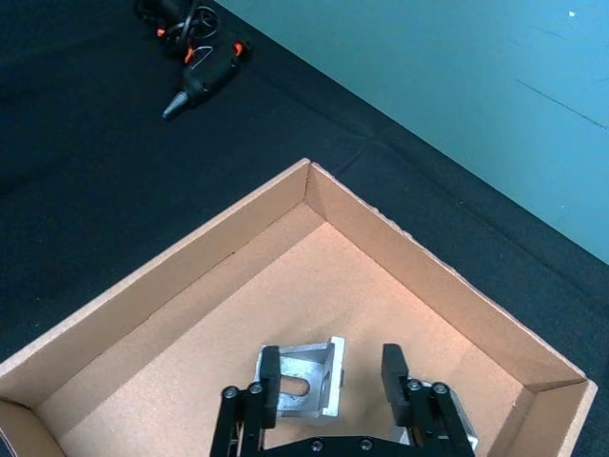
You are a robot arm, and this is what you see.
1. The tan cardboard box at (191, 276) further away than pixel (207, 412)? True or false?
True
